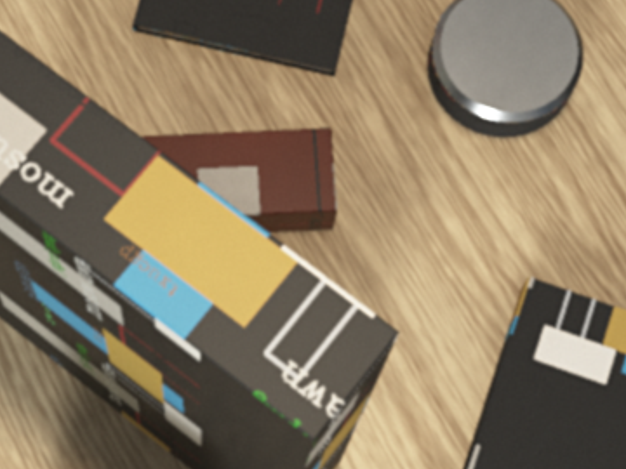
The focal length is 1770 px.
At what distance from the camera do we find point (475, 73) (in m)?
0.992

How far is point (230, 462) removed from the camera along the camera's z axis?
83.7 cm

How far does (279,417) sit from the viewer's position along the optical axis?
0.661 metres

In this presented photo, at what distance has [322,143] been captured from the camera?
3.193 feet

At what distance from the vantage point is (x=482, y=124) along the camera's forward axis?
1000 mm

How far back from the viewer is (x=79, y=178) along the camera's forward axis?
67.6cm
